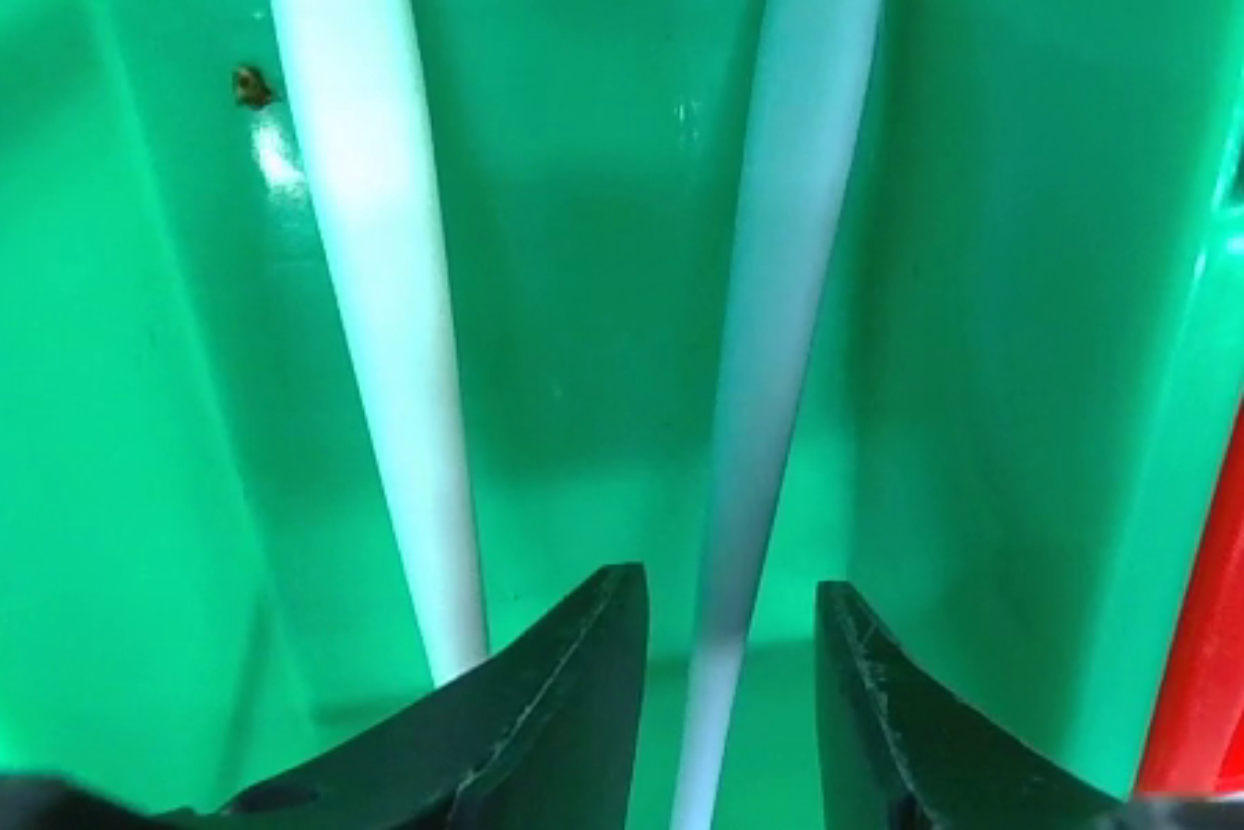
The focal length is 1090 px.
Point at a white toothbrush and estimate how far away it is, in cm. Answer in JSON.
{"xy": [355, 78], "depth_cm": 12.4}
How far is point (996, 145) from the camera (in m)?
0.122
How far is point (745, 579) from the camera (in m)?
0.155
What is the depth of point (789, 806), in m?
0.185
